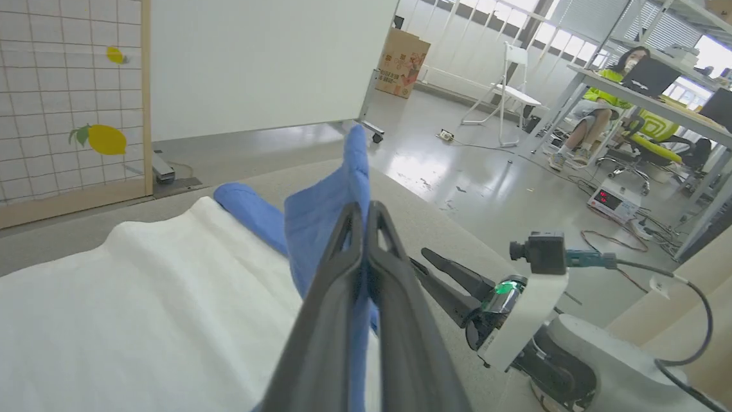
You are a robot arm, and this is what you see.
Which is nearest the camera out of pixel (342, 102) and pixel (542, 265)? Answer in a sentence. Weighing pixel (342, 102) against pixel (542, 265) for camera distance, the nearer is pixel (542, 265).
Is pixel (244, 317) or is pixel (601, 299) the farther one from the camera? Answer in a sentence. Of pixel (244, 317) and pixel (601, 299), the one sitting further away is pixel (601, 299).
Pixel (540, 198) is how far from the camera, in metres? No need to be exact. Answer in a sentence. Seen from the camera, pixel (540, 198) lies at a depth of 1.9 m.
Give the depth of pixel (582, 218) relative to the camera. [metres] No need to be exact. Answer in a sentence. The camera is separated from pixel (582, 218) by 1.9 m.
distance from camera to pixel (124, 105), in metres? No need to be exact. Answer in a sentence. The distance from the camera to pixel (124, 105) is 0.7 m.
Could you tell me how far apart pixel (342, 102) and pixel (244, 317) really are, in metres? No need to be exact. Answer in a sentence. The direct distance between pixel (342, 102) and pixel (244, 317) works out to 1.4 m.
